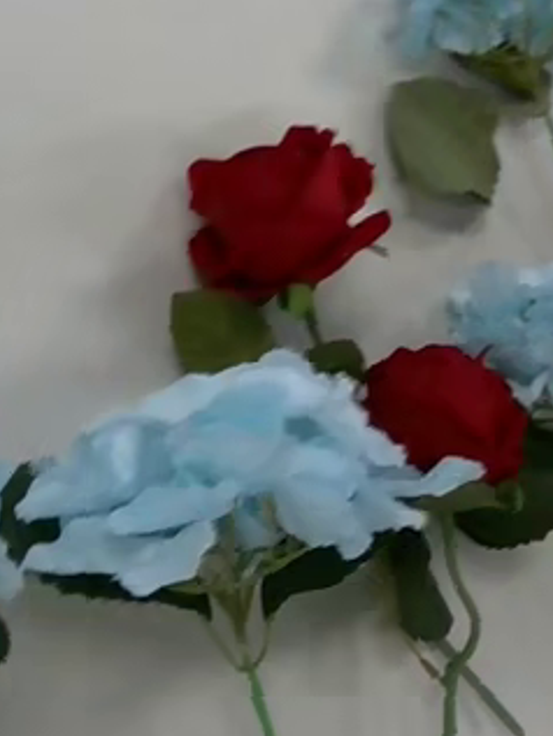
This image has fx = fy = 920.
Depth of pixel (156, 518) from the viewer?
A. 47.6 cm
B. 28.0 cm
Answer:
B
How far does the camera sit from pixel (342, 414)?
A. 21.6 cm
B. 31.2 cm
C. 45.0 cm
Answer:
B
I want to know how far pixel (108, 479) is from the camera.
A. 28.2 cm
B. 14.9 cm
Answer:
A
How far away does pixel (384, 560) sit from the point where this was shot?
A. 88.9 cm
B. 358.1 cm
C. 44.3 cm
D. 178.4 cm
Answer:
C
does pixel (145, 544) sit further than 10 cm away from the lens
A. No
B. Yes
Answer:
B
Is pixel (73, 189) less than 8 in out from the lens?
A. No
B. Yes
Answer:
A
